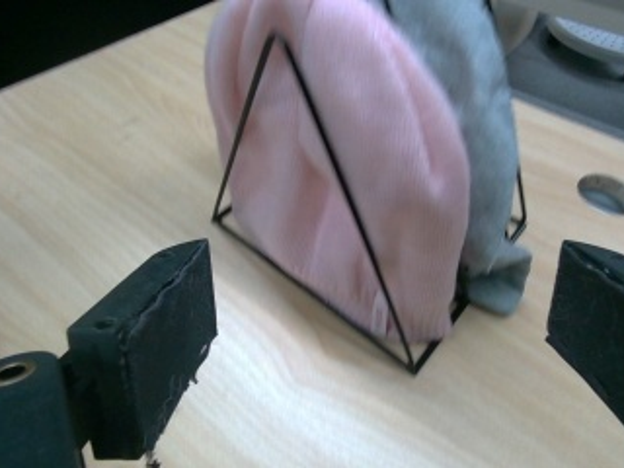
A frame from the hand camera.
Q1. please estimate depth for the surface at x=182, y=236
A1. 0.332 m.

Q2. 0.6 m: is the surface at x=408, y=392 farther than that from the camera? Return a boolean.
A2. false

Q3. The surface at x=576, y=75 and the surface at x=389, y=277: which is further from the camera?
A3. It's the surface at x=576, y=75.

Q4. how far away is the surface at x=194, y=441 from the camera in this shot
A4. About 0.238 m.

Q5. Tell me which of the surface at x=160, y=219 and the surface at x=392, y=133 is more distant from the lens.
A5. My answer is the surface at x=160, y=219.

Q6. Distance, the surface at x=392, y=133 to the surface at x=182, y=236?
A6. It comes to 0.219 m.

